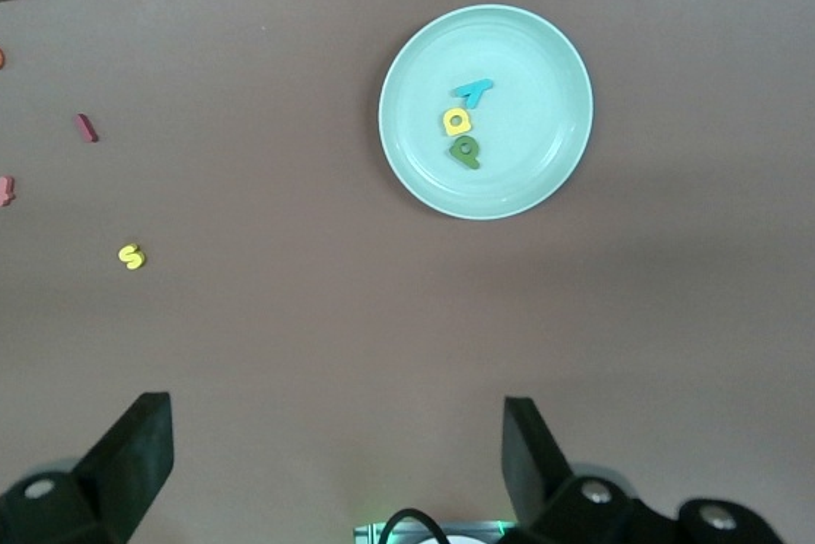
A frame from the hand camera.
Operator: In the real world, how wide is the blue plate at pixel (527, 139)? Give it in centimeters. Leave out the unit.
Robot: 19.7
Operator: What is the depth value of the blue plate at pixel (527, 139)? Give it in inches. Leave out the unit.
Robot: 21.6
